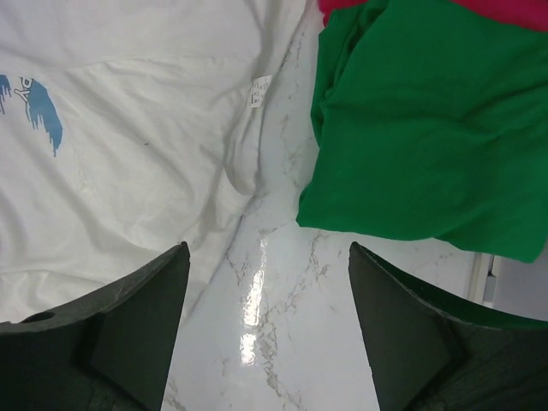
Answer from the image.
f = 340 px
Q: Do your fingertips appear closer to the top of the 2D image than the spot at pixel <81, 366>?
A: yes
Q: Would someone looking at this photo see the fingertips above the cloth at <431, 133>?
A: no
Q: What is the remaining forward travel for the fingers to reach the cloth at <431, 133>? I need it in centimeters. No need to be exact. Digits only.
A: 13
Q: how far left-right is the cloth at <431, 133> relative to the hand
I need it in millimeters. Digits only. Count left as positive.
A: -127
